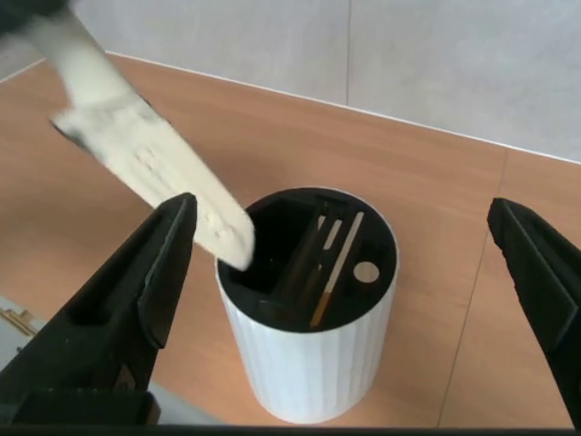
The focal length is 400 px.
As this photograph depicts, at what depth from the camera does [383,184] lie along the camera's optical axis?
2.129 feet

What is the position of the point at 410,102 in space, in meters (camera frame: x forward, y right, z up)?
(0.684, 0.213, 0.204)

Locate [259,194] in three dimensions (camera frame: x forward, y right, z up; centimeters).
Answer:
(65.3, -4.9, 3.9)

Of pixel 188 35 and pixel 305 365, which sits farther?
pixel 188 35

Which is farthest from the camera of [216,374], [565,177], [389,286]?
[565,177]

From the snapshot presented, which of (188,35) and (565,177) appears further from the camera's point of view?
(188,35)

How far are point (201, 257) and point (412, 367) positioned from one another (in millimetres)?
309

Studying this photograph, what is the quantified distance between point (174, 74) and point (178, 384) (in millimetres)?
721

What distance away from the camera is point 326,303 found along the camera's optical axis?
283 millimetres

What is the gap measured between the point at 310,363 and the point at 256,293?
70 mm

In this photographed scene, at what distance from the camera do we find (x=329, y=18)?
2.166 feet

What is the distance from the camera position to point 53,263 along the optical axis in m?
0.59

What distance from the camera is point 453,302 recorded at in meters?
0.48

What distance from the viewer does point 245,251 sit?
0.29m

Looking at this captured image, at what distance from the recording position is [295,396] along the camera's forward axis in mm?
347

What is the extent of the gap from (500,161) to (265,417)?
0.53 meters

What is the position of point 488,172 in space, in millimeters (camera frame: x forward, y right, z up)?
(630, 326, 75)

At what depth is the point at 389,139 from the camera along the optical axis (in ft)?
2.34

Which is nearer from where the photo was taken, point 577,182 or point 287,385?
point 287,385

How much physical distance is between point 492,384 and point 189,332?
1.142 ft

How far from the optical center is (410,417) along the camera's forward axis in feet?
1.30

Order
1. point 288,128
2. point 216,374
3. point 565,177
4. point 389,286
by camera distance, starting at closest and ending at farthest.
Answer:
point 389,286
point 216,374
point 565,177
point 288,128

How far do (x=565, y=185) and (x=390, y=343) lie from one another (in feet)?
1.27
